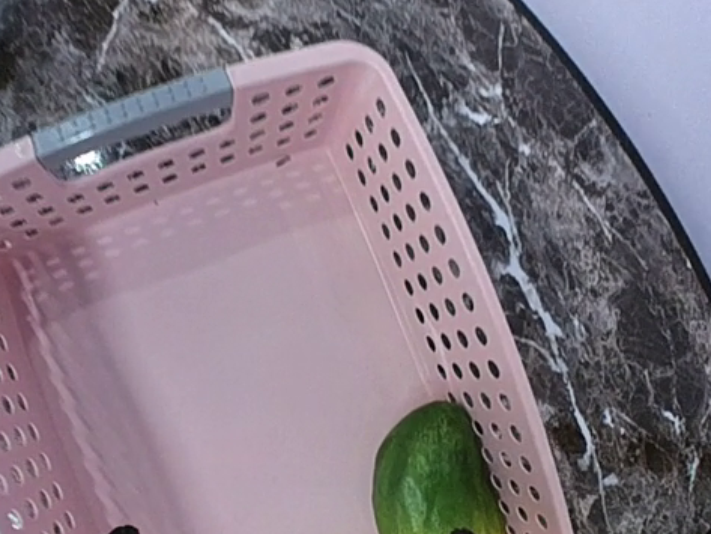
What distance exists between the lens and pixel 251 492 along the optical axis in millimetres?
232

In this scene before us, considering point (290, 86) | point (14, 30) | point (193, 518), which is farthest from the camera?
point (14, 30)

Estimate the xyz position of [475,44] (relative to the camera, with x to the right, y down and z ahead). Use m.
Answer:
(0.085, -0.151, 0.324)

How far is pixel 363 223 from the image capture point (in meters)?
0.272

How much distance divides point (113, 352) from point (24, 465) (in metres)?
0.073

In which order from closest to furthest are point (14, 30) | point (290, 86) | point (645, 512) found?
1. point (290, 86)
2. point (14, 30)
3. point (645, 512)

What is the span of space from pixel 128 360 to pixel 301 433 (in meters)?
0.093

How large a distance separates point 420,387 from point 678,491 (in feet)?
0.770

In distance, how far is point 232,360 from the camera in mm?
243

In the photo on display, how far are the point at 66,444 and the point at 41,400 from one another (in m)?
0.025

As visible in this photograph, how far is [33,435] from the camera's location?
0.636 ft

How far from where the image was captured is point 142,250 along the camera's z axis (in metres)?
0.241

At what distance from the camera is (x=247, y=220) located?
0.258m

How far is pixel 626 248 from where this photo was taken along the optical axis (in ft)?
1.067

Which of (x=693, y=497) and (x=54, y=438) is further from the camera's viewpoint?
(x=693, y=497)

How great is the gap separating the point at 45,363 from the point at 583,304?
31.1cm

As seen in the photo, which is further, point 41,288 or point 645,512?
point 645,512

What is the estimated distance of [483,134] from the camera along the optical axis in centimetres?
31.0

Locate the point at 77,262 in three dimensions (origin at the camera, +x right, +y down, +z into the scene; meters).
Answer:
(-0.138, -0.004, 0.232)

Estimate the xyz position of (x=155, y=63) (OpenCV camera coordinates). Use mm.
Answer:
(-112, -119, 265)

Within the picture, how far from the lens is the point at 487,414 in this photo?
0.221m

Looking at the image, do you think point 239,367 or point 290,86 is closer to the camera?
point 290,86

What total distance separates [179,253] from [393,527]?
167 mm
